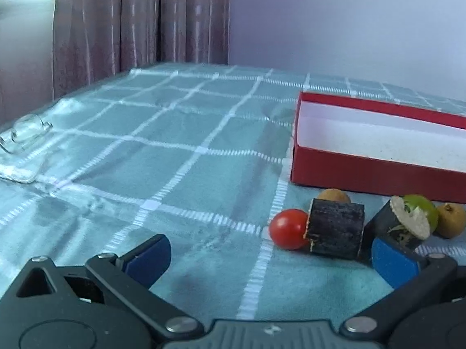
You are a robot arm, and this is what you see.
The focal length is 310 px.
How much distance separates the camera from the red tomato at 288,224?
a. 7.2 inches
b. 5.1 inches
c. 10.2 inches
a
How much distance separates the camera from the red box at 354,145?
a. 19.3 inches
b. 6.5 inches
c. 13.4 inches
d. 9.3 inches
c
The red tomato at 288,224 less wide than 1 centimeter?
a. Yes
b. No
b
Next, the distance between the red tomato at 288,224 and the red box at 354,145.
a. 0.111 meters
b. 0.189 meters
b
